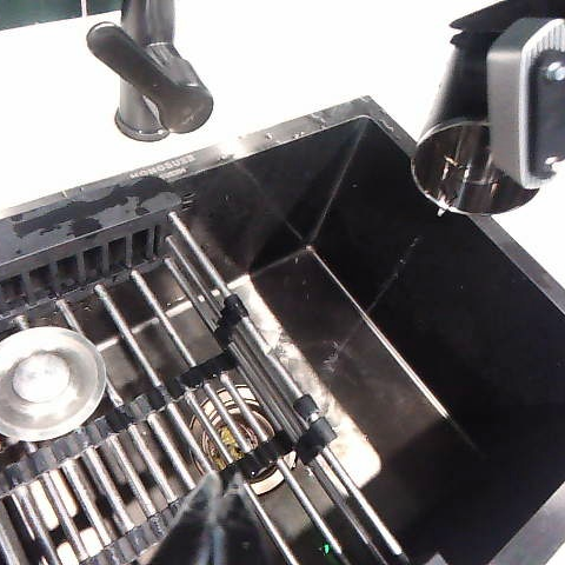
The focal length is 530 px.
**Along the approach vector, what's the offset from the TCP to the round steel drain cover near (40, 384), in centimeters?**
Something like 22.9 cm.

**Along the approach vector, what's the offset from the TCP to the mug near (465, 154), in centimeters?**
Something like 30.8 cm.

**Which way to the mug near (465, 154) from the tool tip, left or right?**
Confirmed: right.

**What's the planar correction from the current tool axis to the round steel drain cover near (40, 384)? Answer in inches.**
The gripper should go 6.2 in left and 6.5 in down.

